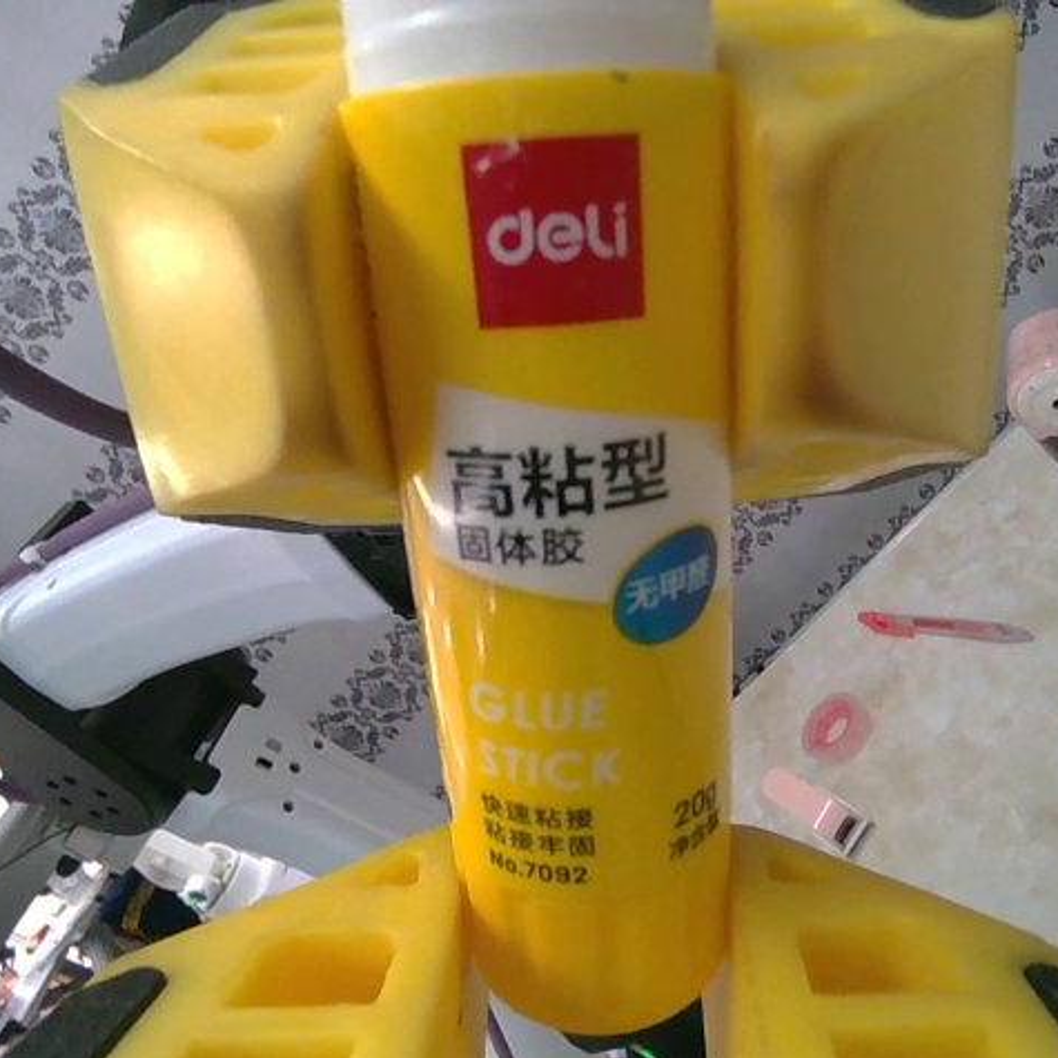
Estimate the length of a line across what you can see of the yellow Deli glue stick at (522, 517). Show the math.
Actual size ≈ 2.3 cm
Edges: (406, 517), (727, 517)
Size in the image = 727 − 406 = 321 px
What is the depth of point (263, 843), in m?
0.402
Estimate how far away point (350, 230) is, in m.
0.052
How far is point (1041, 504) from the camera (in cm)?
57.1
